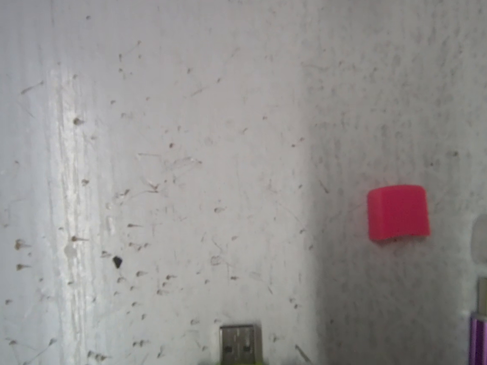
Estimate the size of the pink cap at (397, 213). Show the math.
Physical size ≈ 1.7 cm
Edges: (394, 185), (400, 238)
Apparent size = √((400 - 394)² + (238 - 185)²) = 53 px
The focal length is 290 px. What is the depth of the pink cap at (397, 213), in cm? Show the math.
Distance = focal length · physical size / apparent size = 290 · 1.7 / 53 = 9.3 cm
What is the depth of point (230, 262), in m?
0.099
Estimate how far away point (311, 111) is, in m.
0.102
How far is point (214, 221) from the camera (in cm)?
9.9
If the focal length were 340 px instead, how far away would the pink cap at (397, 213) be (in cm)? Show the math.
Distance = focal length · physical size / apparent size = 340 · 1.7 / 53 = 10.9 cm
